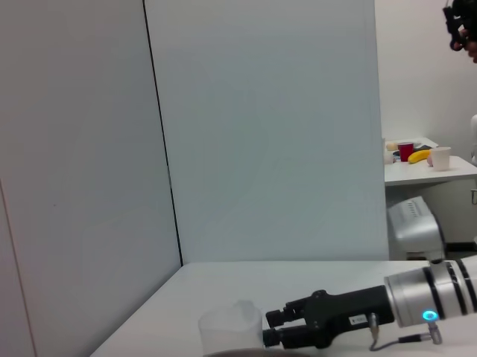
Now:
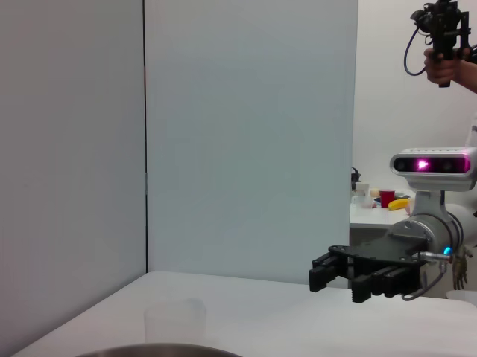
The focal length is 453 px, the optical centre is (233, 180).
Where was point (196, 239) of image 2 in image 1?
[228, 228]
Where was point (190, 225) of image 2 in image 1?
[220, 214]
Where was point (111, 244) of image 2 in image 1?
[146, 245]
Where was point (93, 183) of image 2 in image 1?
[120, 188]
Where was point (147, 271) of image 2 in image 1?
[182, 264]
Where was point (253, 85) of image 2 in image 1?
[268, 62]
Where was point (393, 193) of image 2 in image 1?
[412, 145]
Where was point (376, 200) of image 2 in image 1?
[394, 154]
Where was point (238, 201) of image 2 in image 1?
[266, 184]
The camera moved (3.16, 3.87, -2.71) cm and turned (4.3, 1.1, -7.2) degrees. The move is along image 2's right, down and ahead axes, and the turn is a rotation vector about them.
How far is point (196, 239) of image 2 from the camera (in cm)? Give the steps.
Match in image 1: (228, 228)
Lens distortion: small
With the camera's turn undone = (228, 228) rotated by (-4.3, -1.1, 7.2) degrees = (211, 261)
Disparity in y = 261 - 239 = 22 px
Pixels from centre = 261 - 180 = 81 px
Depth = (focal length · move down - pixels from centre · move ahead) / disparity = (453 · 3.87 - 81 · (-2.71)) / 22 = (1753.11 - (-219.51)) / 22 = 1972.62 / 22 = 89.7 cm
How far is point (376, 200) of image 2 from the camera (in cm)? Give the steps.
Match in image 1: (394, 154)
Lens distortion: small
With the camera's turn undone = (394, 154) rotated by (-4.3, -1.1, 7.2) degrees = (384, 208)
Disparity in x = 384 - 376 = 8 px, too small to triangulate
Depth ≈ 217.3 cm
